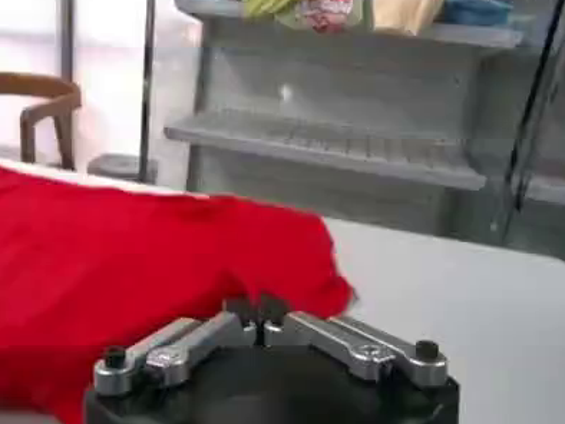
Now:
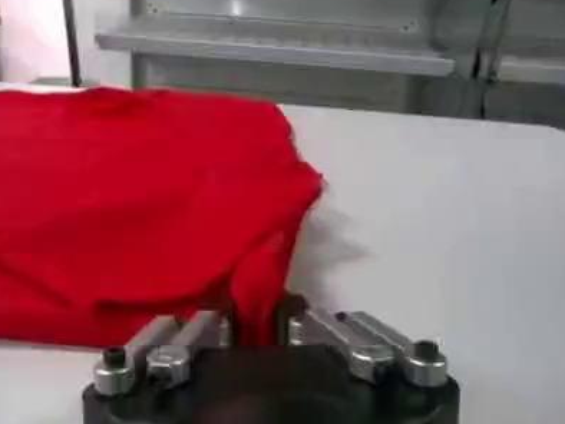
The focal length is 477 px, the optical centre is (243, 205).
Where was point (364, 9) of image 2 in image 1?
[406, 121]
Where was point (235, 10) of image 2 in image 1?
[289, 113]
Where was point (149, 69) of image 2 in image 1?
[206, 159]
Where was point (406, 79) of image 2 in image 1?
[441, 188]
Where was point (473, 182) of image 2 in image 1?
[480, 305]
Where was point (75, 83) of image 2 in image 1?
[143, 169]
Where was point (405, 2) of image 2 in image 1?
[443, 117]
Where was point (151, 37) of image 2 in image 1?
[212, 132]
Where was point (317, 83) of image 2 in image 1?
[358, 183]
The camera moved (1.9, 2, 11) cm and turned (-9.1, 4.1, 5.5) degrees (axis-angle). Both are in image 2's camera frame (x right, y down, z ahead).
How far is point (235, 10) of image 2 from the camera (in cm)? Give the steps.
In image 1: (289, 113)
Lens distortion: small
With the camera's turn undone = (289, 113) rotated by (9.1, -4.1, -5.5) degrees = (243, 29)
Disparity in y = 29 - 10 = 19 px
Pixels from centre = 29 - 205 = -176 px
Depth = (focal length * move down - pixels from centre * move ahead) / disparity = (477 * 2 - (-176) * 11) / 19 = (954 - (-1936)) / 19 = 2890 / 19 = 152.1 cm
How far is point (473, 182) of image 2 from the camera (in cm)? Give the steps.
In image 1: (480, 305)
Lens distortion: small
With the camera's turn undone = (480, 305) rotated by (9.1, -4.1, -5.5) degrees = (440, 206)
Disparity in x = 440 - 473 = -33 px
Pixels from centre = 440 - 243 = 197 px
Depth = (focal length * move right - pixels from centre * move ahead) / disparity = (477 * 1.9 - 197 * 11) / (-33) = (906.3 - 2167) / (-33) = -1260.7 / (-33) = 38.2 cm
